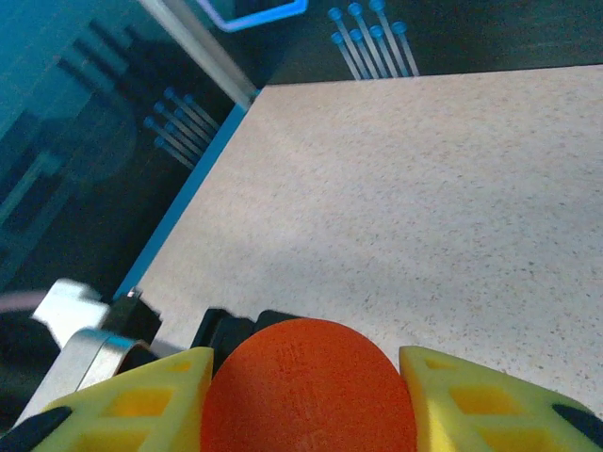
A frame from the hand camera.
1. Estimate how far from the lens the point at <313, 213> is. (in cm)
about 54.4 centimeters
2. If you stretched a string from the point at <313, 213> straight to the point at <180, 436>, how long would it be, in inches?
about 19.1 inches
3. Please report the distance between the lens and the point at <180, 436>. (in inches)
about 2.5 inches
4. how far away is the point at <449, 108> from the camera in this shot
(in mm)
about 498 millimeters
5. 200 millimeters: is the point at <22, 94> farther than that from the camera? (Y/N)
Y
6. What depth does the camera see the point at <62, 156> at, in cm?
about 63.9 centimeters
